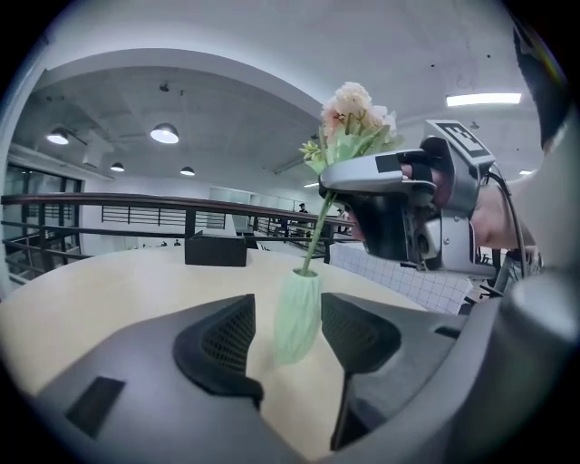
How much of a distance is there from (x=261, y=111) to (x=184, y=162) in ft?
11.15

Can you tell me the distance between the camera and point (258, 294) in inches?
11.96

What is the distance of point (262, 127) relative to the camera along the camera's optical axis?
10.120 ft

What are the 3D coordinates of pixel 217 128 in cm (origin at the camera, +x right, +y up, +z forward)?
(-200.1, 282.6, 297.4)

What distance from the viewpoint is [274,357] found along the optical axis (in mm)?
144

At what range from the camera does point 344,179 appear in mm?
115

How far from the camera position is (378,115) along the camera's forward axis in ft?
0.37

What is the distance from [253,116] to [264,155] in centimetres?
197.1

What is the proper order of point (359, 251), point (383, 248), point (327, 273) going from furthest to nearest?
point (359, 251), point (327, 273), point (383, 248)

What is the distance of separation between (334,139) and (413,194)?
0.325ft

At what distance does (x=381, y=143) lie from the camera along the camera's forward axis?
121 mm

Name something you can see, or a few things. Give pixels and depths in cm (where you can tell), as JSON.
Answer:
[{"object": "vase", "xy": [296, 317], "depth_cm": 12.5}, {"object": "stem", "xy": [318, 226]}]

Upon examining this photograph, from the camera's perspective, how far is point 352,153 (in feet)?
0.42

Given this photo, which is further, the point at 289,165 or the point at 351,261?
the point at 289,165

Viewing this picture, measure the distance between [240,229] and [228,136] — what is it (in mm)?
3489

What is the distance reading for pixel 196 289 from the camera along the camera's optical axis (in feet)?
0.87

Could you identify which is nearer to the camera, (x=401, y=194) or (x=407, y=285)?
(x=401, y=194)

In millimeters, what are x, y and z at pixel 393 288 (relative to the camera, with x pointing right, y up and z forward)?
(715, -399, 767)
